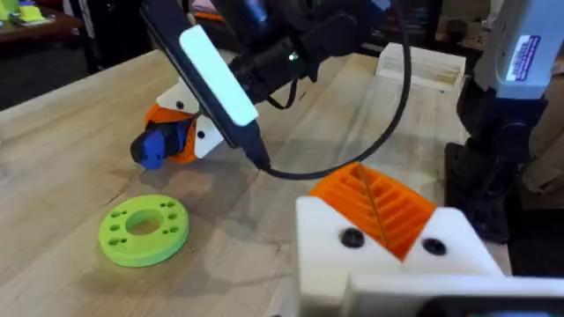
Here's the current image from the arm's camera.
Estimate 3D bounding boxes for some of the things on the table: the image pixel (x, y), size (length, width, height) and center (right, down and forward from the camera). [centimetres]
1. lime green ring: [124, 248], [8.6, 8.2, 2.1], [-14.2, 7.9, 33.9] cm

